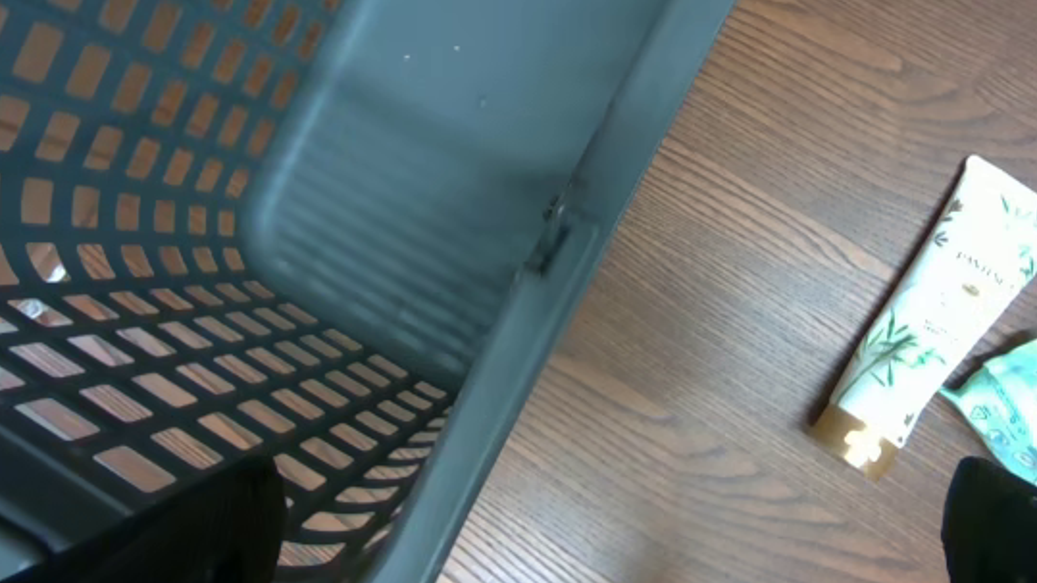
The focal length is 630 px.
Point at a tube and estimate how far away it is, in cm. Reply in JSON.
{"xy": [1001, 229], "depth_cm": 39.0}
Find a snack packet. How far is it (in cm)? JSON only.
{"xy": [1022, 401], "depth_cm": 37.6}
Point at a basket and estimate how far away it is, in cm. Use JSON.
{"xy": [322, 143], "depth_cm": 46.3}
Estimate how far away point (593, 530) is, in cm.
43.4
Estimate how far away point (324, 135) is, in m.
0.463
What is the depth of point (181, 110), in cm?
36.5
